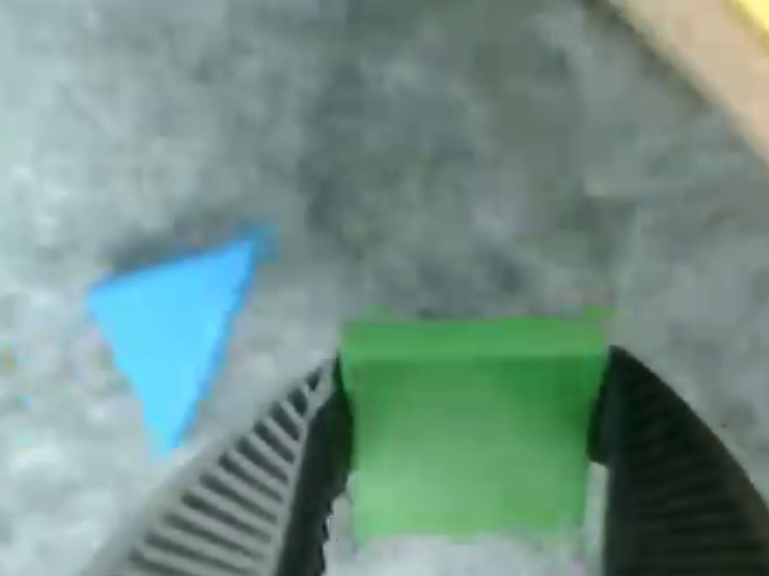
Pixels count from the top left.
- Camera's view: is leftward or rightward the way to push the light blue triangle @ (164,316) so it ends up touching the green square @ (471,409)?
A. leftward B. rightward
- B
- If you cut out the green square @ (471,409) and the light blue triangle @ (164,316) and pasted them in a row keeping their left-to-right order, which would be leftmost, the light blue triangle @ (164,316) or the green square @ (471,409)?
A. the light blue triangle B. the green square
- A
